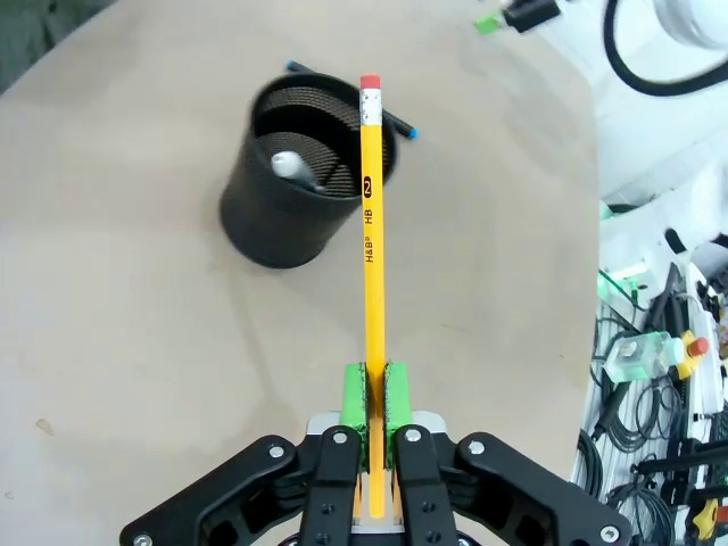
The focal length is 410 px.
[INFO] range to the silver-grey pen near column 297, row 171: 0.19 m
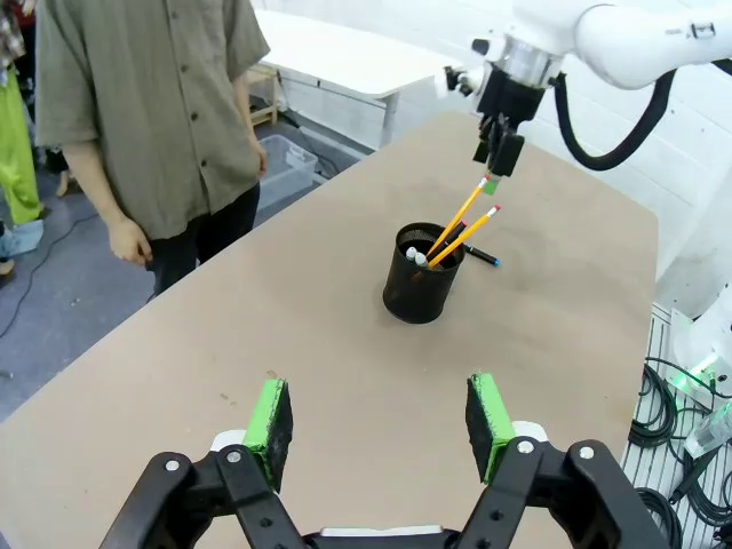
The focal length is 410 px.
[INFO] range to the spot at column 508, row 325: 0.53 m
